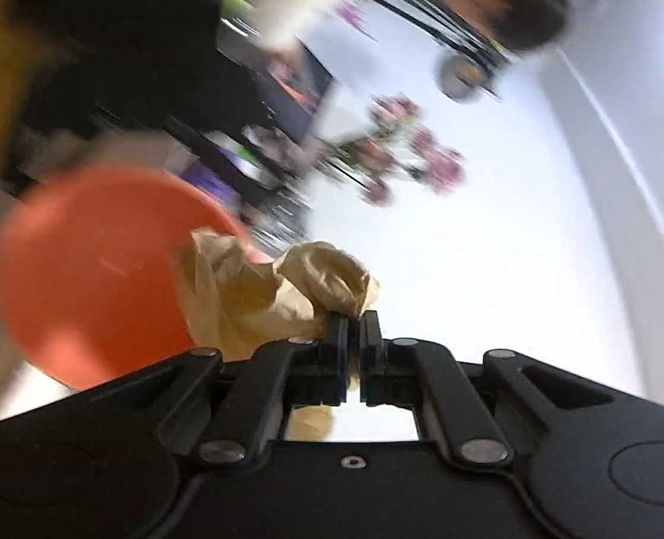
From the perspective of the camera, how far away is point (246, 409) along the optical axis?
0.238 ft

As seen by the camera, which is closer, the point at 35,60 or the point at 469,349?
the point at 35,60

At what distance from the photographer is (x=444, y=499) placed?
0.163ft

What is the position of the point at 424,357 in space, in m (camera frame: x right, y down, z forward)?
(0.020, 0.019, 0.094)

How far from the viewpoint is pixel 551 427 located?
61 millimetres

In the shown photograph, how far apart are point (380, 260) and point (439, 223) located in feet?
0.992

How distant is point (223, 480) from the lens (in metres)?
0.054

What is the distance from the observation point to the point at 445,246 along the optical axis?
1.306 m

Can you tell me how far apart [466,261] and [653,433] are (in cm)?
131.0

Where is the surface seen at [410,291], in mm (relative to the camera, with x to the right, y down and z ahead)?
(204, 59, 1146)

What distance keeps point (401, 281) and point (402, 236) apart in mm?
162

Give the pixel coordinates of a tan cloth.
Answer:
(268,294)

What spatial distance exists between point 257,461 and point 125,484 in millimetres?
19

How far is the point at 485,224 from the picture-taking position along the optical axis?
4.772ft

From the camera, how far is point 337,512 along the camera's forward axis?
4.8cm

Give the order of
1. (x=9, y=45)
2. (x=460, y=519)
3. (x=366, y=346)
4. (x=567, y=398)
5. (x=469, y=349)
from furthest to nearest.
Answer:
(x=469, y=349) → (x=9, y=45) → (x=366, y=346) → (x=567, y=398) → (x=460, y=519)

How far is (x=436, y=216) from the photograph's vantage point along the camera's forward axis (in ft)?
4.488

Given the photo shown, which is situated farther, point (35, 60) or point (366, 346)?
point (35, 60)
